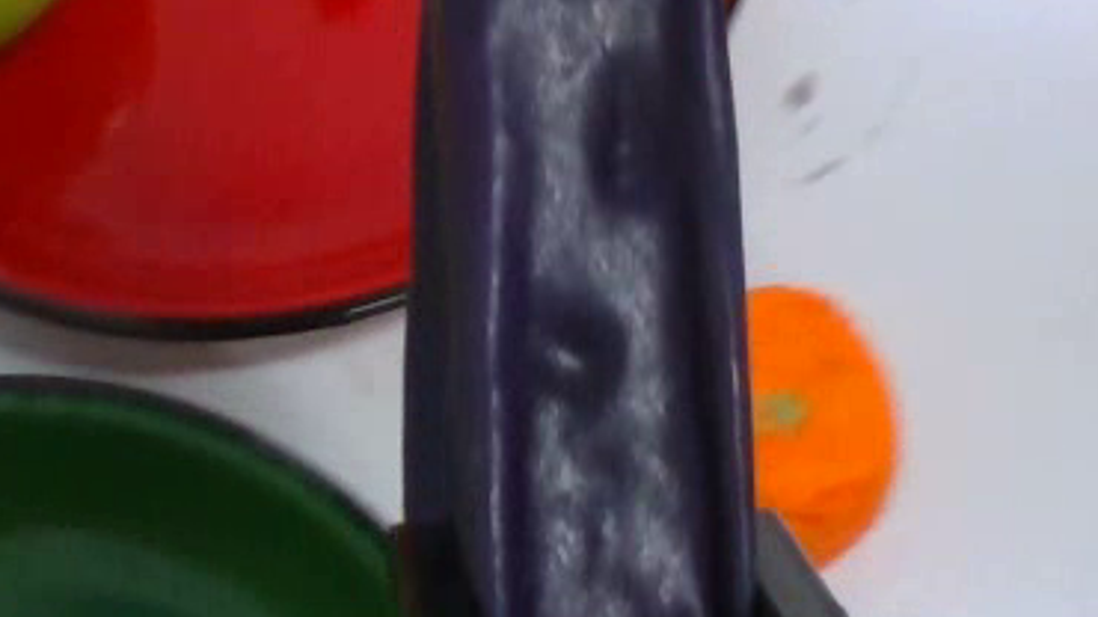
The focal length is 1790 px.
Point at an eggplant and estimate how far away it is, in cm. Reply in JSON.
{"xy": [577, 458], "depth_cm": 17.3}
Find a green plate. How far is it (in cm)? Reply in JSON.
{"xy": [75, 559], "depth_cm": 37.7}
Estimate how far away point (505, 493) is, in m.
0.172
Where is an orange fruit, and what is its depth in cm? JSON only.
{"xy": [820, 396], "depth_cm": 34.0}
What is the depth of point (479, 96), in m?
0.178
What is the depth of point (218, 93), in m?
0.408
